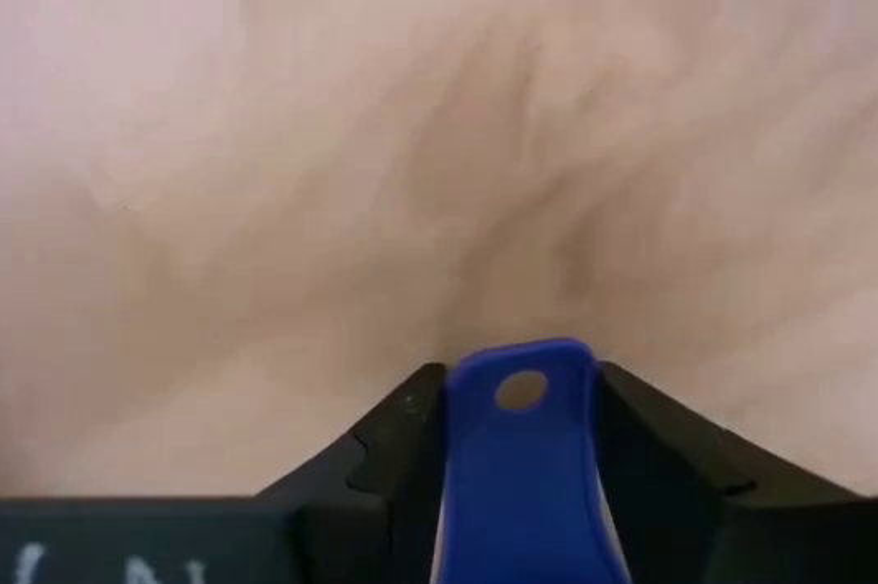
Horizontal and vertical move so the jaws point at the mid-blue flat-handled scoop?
Right 0.3 cm, then down 3.4 cm
